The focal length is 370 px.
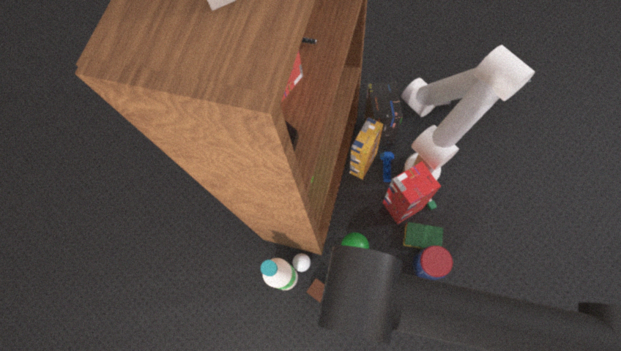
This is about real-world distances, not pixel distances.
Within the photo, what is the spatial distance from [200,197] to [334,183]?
14.31 inches

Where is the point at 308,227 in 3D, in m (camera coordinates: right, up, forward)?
(-0.003, -0.087, 0.624)

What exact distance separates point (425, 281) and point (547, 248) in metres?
0.619

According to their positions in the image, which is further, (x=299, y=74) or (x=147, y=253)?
(x=147, y=253)

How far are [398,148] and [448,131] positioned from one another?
0.247 metres

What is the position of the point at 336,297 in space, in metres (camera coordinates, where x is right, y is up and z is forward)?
(0.030, -0.140, 0.428)

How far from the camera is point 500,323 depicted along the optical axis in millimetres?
432

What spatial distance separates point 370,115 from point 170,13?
2.239 ft

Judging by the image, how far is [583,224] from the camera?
910 mm

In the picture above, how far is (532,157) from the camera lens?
0.976m

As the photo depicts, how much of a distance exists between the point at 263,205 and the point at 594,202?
2.814 ft

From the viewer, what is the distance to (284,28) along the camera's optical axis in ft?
0.913

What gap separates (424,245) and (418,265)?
0.247 ft

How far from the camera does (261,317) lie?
2.939 feet

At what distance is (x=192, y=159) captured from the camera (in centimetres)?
41.4

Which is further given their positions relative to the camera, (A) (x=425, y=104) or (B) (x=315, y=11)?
(A) (x=425, y=104)

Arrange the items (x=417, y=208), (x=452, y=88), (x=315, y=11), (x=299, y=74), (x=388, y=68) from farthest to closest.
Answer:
1. (x=388, y=68)
2. (x=417, y=208)
3. (x=452, y=88)
4. (x=315, y=11)
5. (x=299, y=74)

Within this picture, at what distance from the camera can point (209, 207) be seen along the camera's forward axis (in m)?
0.999

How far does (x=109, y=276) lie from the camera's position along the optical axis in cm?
95.7

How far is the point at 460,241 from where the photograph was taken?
0.919 meters

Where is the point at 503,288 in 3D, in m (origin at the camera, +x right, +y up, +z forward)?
(0.452, -0.265, 0.876)

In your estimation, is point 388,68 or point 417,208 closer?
point 417,208

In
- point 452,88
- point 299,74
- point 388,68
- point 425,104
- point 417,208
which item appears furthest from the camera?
point 388,68
